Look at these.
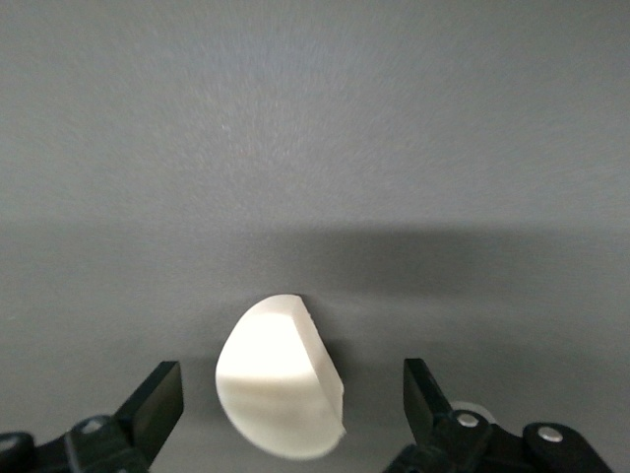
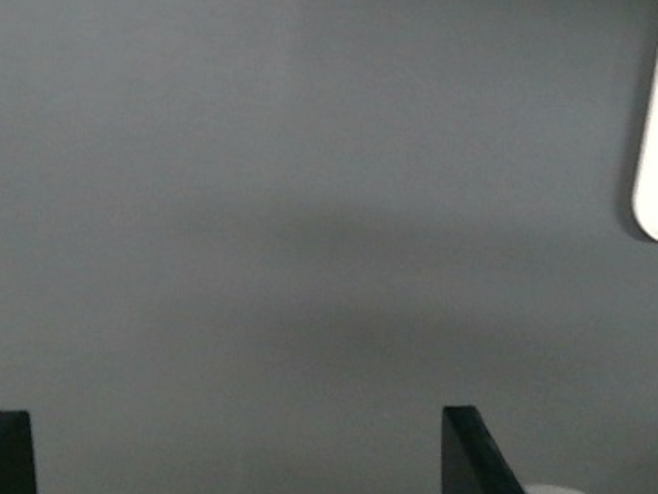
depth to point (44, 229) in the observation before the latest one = 18 cm.
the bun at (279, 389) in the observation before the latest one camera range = 14 cm.
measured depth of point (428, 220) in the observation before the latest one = 16 cm.
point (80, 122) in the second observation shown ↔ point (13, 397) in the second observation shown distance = 22 cm.
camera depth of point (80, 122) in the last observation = 48 cm.
